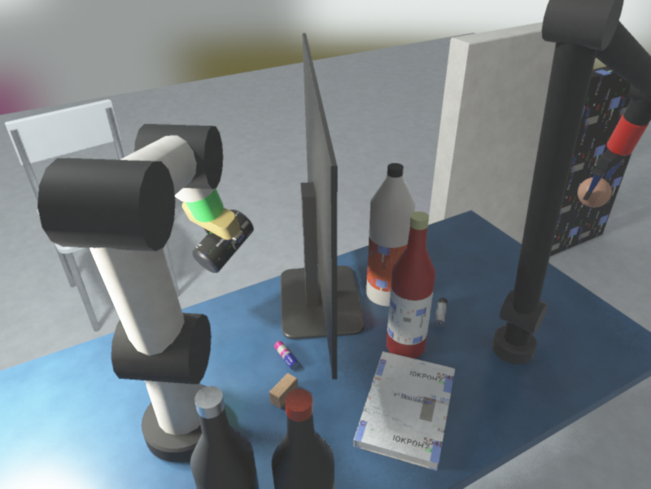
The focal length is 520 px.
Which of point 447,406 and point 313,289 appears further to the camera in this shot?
point 313,289

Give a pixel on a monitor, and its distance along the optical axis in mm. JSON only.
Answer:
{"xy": [293, 296], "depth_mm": 1140}

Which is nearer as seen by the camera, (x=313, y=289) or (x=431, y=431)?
(x=431, y=431)

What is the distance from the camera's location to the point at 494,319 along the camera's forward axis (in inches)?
42.86

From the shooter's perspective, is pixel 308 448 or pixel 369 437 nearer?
pixel 308 448

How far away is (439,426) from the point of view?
859 mm

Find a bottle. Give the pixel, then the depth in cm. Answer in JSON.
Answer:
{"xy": [411, 292], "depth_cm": 90.6}

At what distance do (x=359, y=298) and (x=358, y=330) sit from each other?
97 mm

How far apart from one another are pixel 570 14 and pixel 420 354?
644mm

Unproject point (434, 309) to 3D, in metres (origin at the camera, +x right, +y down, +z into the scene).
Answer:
(0.232, 0.138, 1.115)

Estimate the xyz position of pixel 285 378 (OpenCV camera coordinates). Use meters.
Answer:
(-0.072, 0.238, 0.929)

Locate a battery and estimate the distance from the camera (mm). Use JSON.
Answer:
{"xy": [286, 355], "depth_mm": 991}

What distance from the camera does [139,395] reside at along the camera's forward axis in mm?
941

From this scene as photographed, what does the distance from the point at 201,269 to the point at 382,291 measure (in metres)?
1.744

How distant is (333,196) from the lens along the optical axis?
0.635 m

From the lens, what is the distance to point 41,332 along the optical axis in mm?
2321

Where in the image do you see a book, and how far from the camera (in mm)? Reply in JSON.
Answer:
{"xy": [406, 410], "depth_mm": 886}

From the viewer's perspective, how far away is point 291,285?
1169mm

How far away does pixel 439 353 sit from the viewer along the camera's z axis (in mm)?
1014

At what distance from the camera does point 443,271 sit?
121.8 cm

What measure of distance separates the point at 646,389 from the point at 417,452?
5.429 feet
